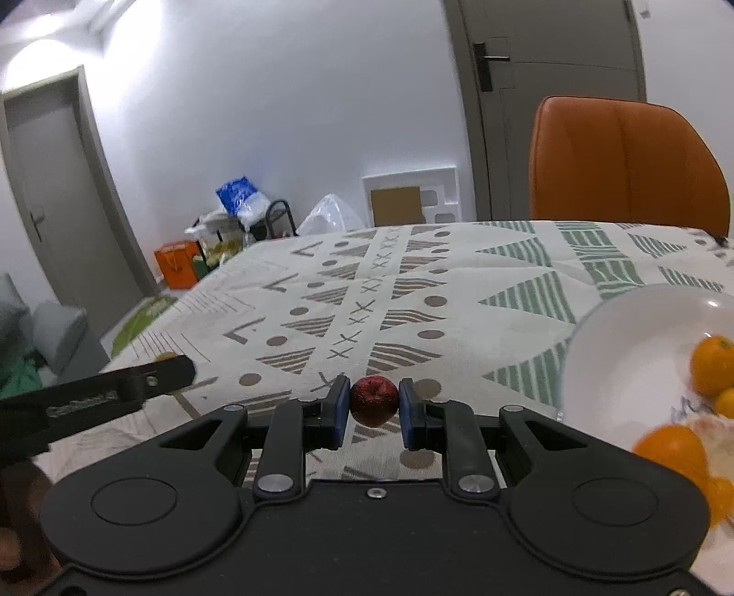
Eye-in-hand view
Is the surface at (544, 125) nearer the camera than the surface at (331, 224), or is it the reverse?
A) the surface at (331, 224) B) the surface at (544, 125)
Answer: B
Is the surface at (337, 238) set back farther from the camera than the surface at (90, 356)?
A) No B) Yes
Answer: A
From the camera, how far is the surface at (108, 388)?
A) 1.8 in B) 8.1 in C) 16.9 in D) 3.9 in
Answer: D
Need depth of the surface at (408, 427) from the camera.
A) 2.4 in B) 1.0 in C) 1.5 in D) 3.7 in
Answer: D
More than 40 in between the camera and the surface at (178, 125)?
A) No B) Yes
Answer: B
